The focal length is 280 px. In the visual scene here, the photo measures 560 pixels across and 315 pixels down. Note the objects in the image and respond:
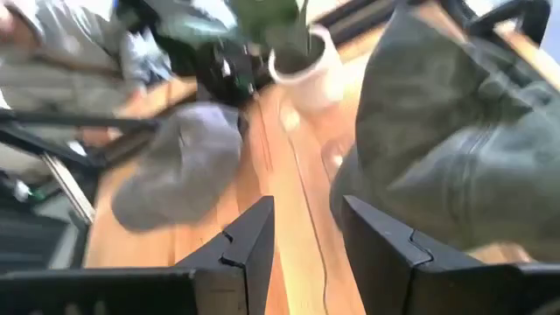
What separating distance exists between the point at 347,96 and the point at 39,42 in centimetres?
134.4

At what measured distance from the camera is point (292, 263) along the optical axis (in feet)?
1.137

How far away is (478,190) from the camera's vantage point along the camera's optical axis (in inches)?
6.54

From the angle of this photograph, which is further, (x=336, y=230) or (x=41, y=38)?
(x=41, y=38)

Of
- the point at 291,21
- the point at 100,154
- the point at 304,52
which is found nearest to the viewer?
the point at 291,21

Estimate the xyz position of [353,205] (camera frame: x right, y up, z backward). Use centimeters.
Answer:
(2.3, -1.6, -9.3)

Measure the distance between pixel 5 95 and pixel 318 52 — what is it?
4.778 ft

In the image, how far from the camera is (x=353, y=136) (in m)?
0.383

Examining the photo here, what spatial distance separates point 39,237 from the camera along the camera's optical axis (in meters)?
1.978

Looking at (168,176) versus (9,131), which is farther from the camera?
(9,131)

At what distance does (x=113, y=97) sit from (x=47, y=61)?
0.287 metres

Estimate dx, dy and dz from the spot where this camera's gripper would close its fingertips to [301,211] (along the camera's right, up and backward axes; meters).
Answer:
(0.013, -0.052, -0.263)

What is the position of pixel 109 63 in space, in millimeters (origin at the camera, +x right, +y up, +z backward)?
(-773, 420, -1245)

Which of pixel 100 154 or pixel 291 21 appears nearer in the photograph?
pixel 291 21

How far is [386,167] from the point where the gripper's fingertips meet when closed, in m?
0.130

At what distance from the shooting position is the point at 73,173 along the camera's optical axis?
58.7 centimetres

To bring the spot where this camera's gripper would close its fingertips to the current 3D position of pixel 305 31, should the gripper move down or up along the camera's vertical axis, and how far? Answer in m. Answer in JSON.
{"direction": "up", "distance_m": 0.171}

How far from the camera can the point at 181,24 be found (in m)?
0.387

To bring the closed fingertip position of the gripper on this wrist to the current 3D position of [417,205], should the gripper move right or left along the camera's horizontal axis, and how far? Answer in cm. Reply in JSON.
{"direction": "right", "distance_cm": 8.2}

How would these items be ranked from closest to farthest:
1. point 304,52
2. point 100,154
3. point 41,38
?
point 304,52
point 100,154
point 41,38

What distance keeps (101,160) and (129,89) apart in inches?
29.86

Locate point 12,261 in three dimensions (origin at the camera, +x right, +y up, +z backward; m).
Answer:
(-1.766, -0.673, -1.827)

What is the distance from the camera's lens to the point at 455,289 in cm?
4.6

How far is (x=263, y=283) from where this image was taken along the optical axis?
0.262 ft

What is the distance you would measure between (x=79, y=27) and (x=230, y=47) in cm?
104.4

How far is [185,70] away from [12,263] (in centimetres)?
227.2

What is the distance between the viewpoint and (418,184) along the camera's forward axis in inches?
7.54
